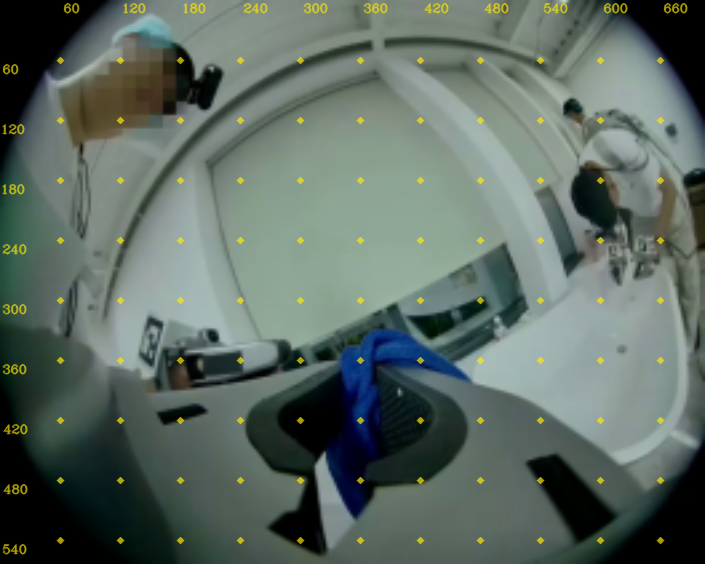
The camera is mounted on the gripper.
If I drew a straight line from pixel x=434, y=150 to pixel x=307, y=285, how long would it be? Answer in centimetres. Somewhere around 104.8 centimeters.
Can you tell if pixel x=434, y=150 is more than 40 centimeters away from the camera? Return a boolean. True
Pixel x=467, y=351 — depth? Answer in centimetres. The depth is 84.7 centimeters.
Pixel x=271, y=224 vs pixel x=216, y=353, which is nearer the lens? It's pixel x=216, y=353.
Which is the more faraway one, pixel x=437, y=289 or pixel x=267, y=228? Pixel x=437, y=289 is more distant.
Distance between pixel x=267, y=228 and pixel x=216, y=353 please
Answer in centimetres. Approximately 88.5 centimeters.
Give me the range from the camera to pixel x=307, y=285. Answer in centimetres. Around 81.0 centimeters.
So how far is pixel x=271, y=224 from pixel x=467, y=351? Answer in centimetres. Looks like 135.6 centimeters.
